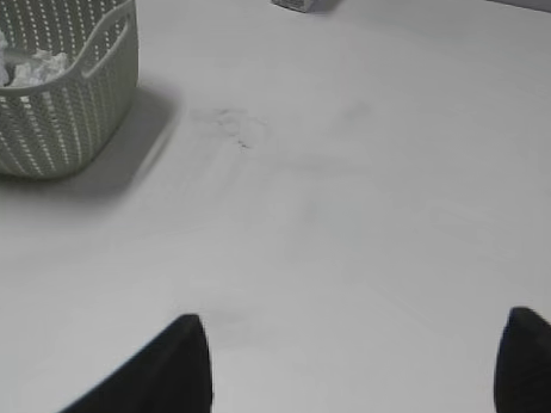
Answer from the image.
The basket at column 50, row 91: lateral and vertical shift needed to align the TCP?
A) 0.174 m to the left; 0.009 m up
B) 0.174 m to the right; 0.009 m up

A) 0.174 m to the left; 0.009 m up

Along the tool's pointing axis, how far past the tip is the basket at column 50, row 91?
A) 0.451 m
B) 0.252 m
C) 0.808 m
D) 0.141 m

B) 0.252 m

